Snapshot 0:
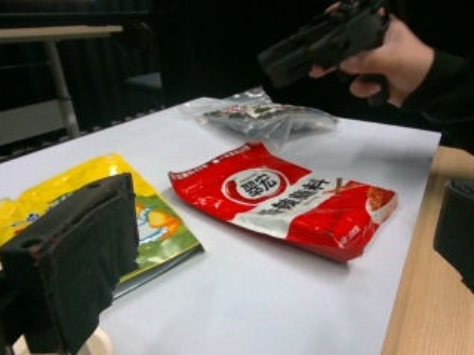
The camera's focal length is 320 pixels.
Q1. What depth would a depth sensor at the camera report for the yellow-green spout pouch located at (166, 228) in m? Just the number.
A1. 0.277

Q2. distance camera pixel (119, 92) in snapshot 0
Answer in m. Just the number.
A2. 2.458

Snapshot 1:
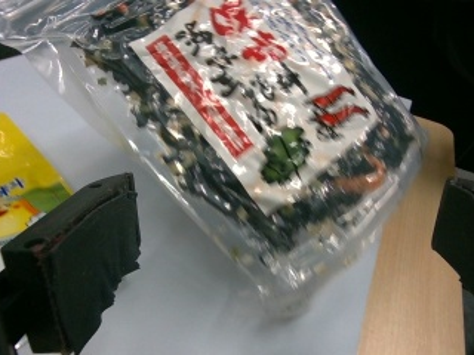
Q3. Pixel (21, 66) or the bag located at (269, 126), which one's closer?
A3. bag located at (269, 126)

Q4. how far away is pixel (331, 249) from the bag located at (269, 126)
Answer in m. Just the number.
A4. 0.076

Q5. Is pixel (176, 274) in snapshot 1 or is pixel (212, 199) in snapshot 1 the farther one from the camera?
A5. pixel (176, 274) in snapshot 1

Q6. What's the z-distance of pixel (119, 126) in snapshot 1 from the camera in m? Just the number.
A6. 0.170

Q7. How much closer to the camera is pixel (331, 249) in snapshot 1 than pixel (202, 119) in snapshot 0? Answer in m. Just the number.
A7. 0.422

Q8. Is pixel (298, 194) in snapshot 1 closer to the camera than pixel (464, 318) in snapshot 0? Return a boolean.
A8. True

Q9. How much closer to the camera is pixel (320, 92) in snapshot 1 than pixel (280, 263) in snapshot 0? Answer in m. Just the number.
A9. 0.076

